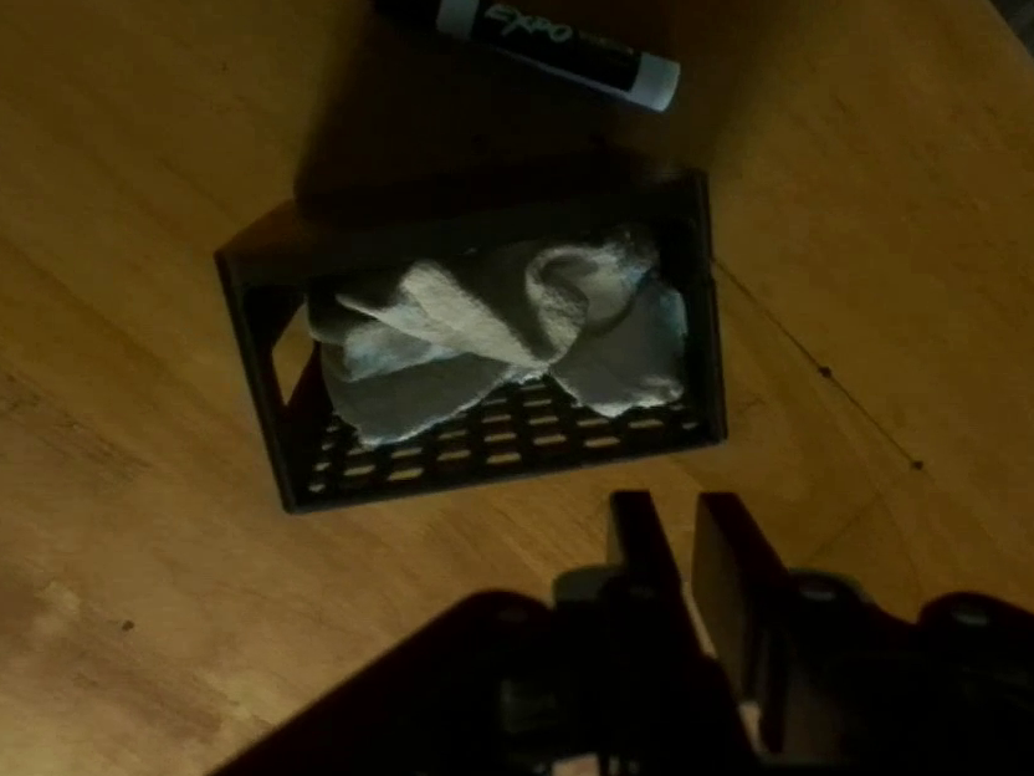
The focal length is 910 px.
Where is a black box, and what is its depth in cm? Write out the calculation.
Location: (353, 231)
Endpoints: (244, 364), (713, 288)
Apparent size = sqrt((713 - 244)^2 + (364 - 288)^2) = 475 px
Actual size ≈ 13.4 cm
Distance from the camera = focal length * actual size / apparent size = 910 * 13.4 / 475 = 25.7 cm
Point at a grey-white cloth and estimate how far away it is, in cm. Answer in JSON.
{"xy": [436, 331], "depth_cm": 27.7}
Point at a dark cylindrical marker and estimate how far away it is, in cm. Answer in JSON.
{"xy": [574, 54], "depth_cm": 34.1}
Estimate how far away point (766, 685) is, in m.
0.096
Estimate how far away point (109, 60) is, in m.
0.345
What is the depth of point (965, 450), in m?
0.429
